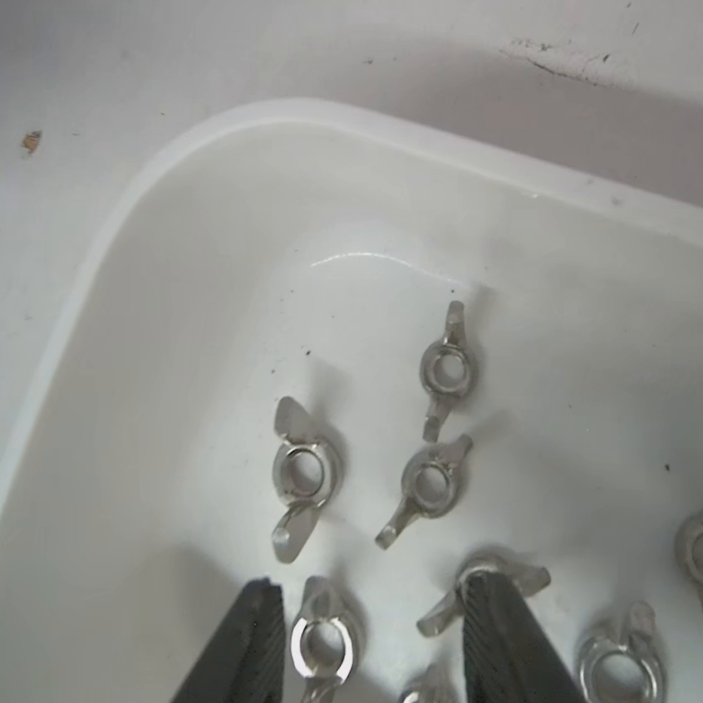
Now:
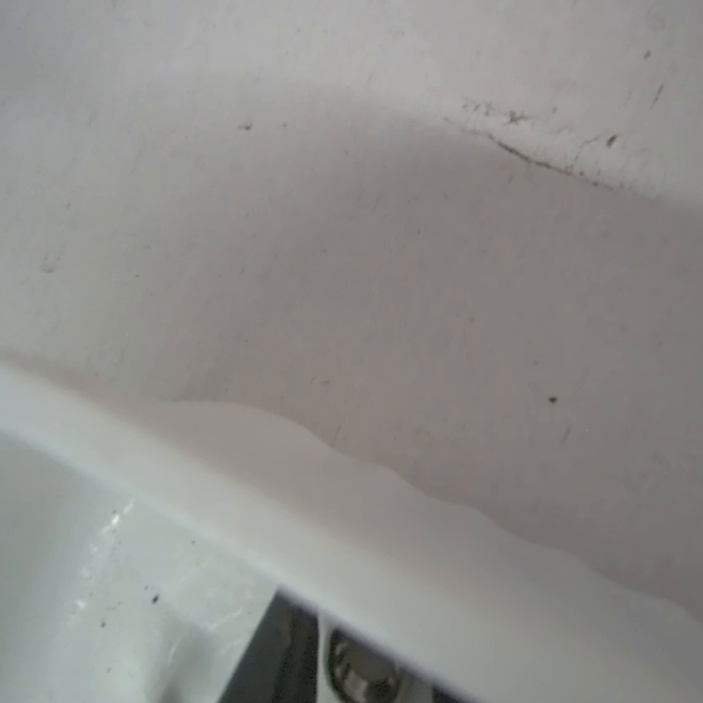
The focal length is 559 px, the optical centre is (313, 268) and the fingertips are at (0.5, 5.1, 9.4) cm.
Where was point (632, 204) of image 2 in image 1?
[618, 94]
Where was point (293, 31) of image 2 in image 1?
out of view
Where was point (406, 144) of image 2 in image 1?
[475, 65]
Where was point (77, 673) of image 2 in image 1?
[255, 403]
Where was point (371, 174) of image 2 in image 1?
[451, 84]
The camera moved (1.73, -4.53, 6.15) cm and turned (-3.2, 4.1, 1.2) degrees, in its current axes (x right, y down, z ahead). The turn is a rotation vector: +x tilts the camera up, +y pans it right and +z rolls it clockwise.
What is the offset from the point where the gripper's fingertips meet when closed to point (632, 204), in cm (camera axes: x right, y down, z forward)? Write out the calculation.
Match in image 1: (618, 94)
Lens distortion: small, but non-square pixels can throw off triangulation
Depth by eye ≈ 9.8 cm
Right of the camera = (x - centre x) · depth / focal length = (632 - 313) · 9.8 / 559 = 5.6 cm
Down from the camera = (y - centre y) · depth / focal length = (204 - 268) · 9.8 / 559 = -1.1 cm
From the fingertips = (right, down, depth) - fingertips = (5.6, -1.1, 9.8) - (0.5, 5.1, 9.4) = (5.1, -6.2, 0.4) cm
Would closing now pinch that exact spot? no
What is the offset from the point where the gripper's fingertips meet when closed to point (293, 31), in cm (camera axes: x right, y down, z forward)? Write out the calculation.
Match in image 1: out of view, so can't triangulate
Depth by eye ≈ 11.7 cm
Right of the camera ≈ -0.4 cm
Down from the camera ≈ -4.6 cm
From the fingertips = (right, down, depth) - fingertips = (-0.4, -4.6, 11.7) - (0.5, 5.1, 9.4) = (-0.9, -9.7, 2.3) cm
Would closing now pinch that exact spot? no
